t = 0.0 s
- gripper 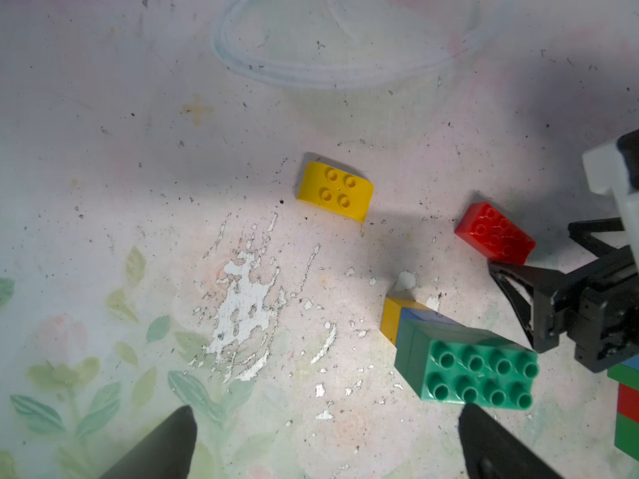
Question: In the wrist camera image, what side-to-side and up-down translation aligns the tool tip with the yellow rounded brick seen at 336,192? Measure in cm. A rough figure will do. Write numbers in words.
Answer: One centimetre to the right and three centimetres up

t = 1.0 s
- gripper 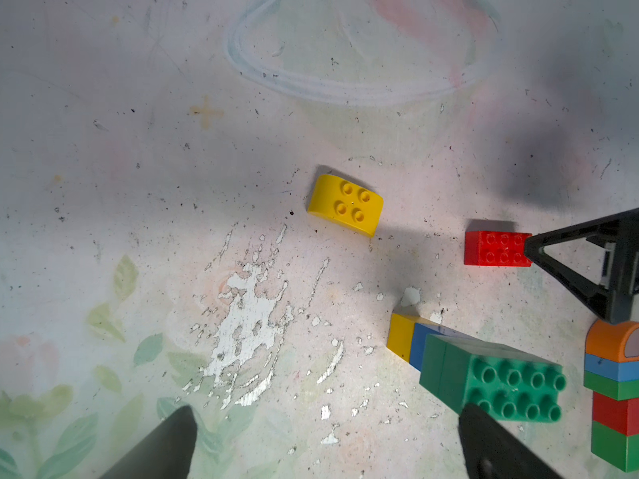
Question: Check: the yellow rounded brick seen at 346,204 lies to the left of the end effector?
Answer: No

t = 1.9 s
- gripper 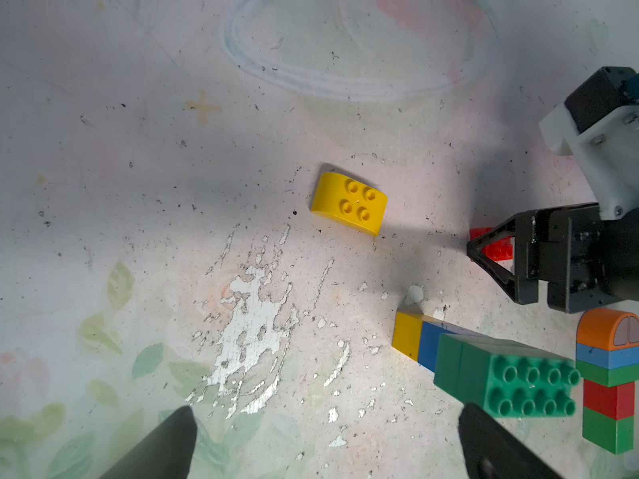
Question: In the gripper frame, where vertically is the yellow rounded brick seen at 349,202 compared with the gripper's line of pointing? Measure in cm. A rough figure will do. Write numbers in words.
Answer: Three centimetres up

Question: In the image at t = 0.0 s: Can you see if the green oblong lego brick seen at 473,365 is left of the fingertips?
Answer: No

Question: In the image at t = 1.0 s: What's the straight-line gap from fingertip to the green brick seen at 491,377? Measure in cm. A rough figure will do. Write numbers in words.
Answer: Nine centimetres

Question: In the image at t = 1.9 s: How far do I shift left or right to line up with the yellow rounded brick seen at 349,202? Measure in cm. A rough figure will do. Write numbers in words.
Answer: Two centimetres to the right

